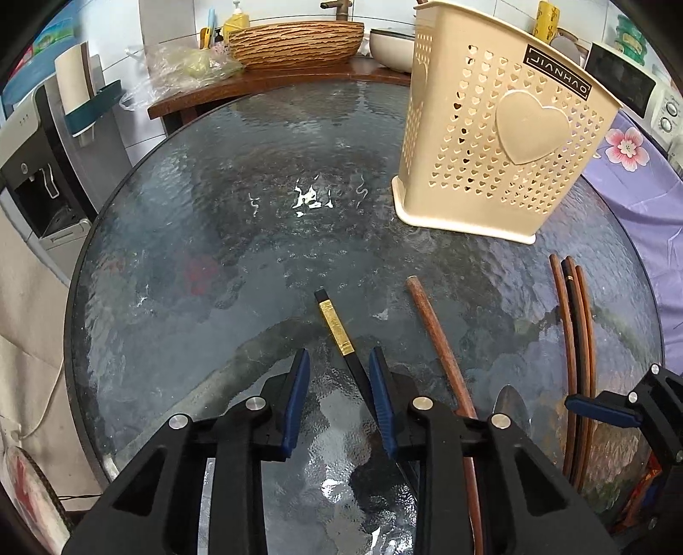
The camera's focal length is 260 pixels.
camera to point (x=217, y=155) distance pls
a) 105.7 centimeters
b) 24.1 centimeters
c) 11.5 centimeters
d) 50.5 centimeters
b) 24.1 centimeters
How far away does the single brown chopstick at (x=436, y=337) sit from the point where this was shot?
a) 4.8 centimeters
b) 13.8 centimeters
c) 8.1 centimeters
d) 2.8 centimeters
b) 13.8 centimeters
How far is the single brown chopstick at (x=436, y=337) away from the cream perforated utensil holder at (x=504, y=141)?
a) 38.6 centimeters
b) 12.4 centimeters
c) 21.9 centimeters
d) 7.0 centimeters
b) 12.4 centimeters
